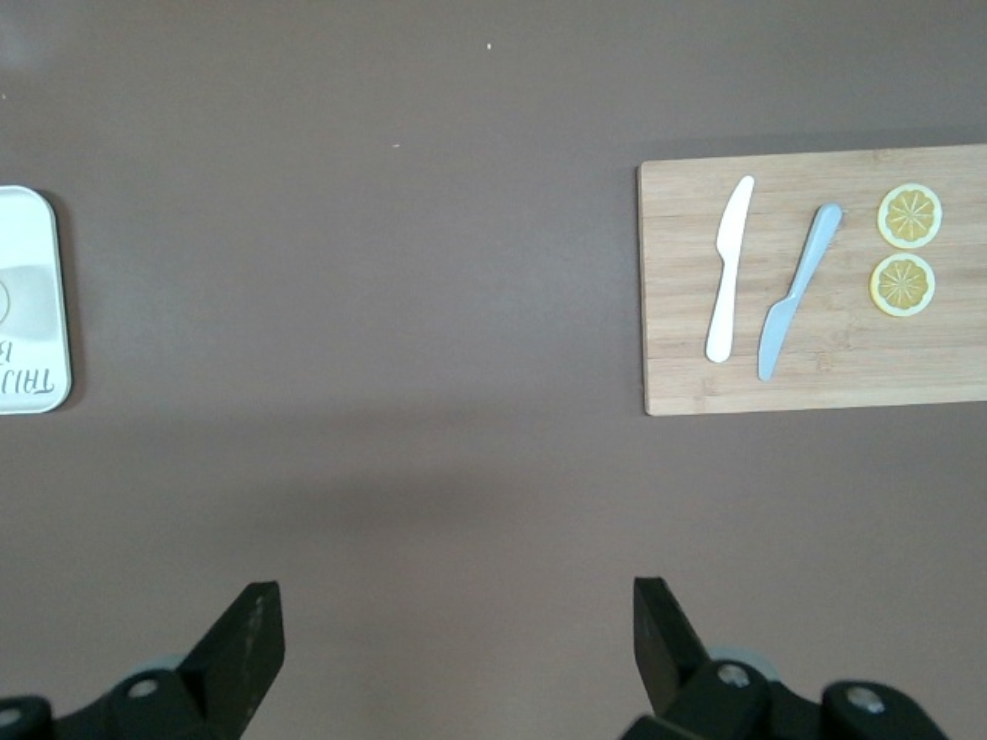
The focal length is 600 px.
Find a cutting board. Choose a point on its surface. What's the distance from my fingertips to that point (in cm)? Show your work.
Where the fingertips would meet: pixel (458, 589), depth: about 16.4 cm
Cutting board: pixel (816, 370), depth: about 56.5 cm
Forward = object depth - fingertip depth = 56.5 - 16.4 = 40.1 cm
Right of the fingertips: about 31.5 cm
Down from the fingertips: about -6.1 cm
Total distance = sqrt(forward^2 + right^2 + down^2) = sqrt(40.1^2 + 31.5^2 + (-6.1)^2) = 51.4 cm
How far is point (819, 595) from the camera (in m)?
0.592
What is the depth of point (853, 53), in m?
0.551
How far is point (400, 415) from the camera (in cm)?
58.6
